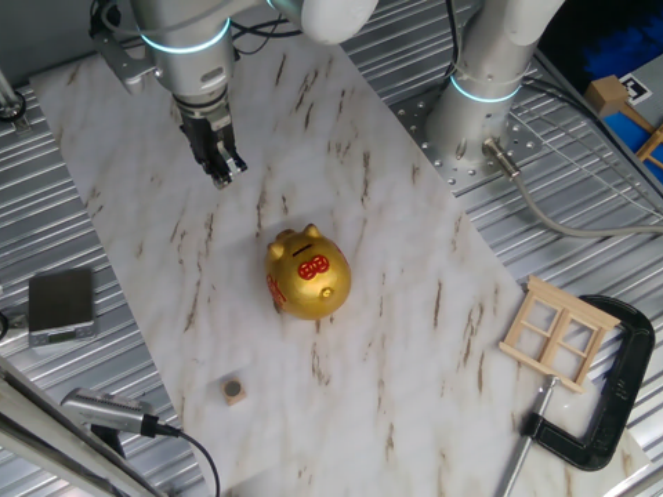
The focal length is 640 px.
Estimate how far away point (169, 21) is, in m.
0.643
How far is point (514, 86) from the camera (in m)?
1.064
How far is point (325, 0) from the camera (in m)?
0.605
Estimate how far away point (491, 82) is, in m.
1.038
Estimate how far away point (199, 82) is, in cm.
72.6
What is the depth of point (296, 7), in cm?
62.6
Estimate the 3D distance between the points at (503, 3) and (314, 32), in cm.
39.4
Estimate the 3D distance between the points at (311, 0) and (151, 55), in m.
0.208
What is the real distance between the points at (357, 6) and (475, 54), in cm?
43.5
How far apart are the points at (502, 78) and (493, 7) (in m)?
0.135
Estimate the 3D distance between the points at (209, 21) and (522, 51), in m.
0.541
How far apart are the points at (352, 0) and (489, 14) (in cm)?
40.3
